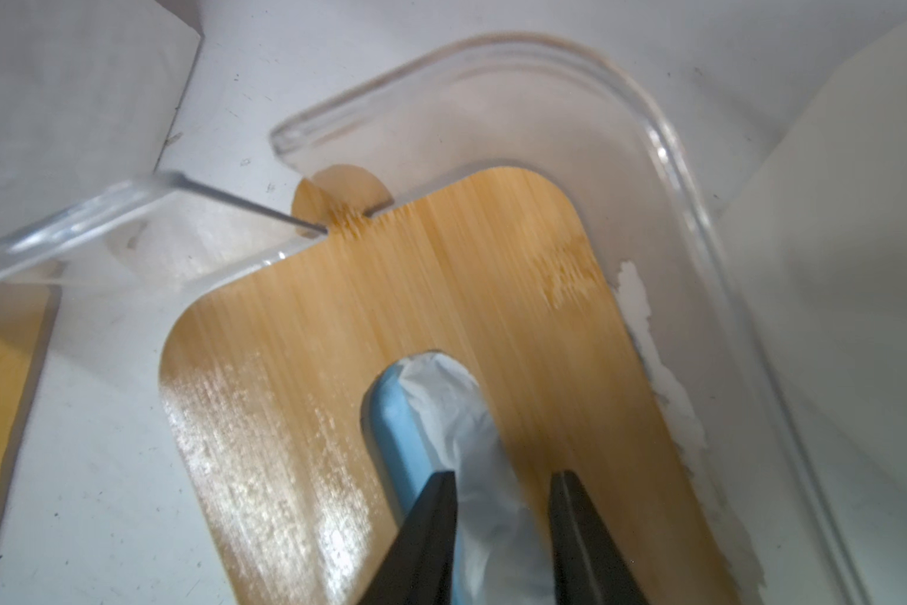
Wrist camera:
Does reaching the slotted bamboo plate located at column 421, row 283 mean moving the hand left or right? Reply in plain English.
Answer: To reach the slotted bamboo plate located at column 421, row 283, the hand has to go left.
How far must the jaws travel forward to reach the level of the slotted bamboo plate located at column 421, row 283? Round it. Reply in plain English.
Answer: Projected onto the approach axis, the distance from the fingertips to the slotted bamboo plate located at column 421, row 283 comes to 2cm.
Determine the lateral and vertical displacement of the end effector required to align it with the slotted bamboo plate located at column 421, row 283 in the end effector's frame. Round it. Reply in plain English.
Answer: The in-plane displacement from the gripper axis to the slotted bamboo plate located at column 421, row 283 amounts to 2cm left and 4cm up.
